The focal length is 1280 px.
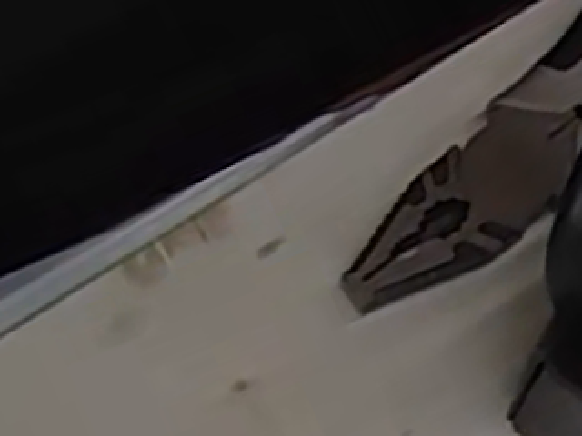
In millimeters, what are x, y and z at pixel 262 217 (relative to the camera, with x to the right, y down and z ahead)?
(-7, 0, 343)

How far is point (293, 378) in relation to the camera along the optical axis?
33.0 centimetres

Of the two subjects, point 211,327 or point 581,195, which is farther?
point 211,327

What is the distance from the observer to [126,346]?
33.5cm

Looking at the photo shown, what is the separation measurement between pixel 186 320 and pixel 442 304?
66 millimetres

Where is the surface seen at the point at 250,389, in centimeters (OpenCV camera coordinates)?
(-1.0, 4.4, 32.9)

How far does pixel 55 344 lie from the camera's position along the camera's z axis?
0.335m

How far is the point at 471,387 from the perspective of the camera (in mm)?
324

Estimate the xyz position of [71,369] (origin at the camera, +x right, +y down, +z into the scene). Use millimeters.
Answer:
(-55, 38, 334)

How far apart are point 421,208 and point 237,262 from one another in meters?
0.051

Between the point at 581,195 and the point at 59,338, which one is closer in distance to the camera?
the point at 581,195

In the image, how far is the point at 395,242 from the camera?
0.323 meters

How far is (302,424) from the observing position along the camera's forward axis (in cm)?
32.5

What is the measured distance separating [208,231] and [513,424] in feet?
0.312

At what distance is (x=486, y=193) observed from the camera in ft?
1.067

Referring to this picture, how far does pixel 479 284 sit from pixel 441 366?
0.92 inches

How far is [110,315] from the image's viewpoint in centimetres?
33.7

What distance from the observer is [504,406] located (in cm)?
32.1

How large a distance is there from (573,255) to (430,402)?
0.288 ft

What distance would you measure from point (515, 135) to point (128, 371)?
0.383ft
